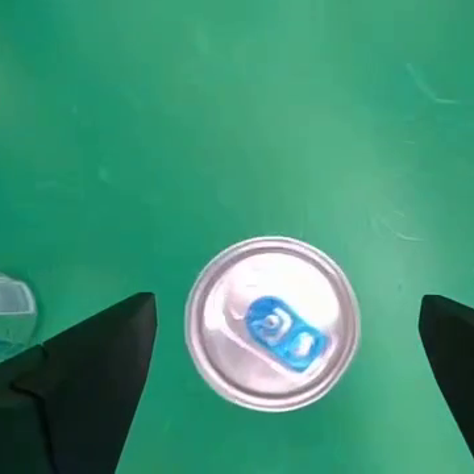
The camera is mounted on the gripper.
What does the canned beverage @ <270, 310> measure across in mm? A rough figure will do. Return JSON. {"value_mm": 53}
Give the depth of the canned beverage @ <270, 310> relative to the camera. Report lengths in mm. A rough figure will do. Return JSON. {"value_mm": 130}
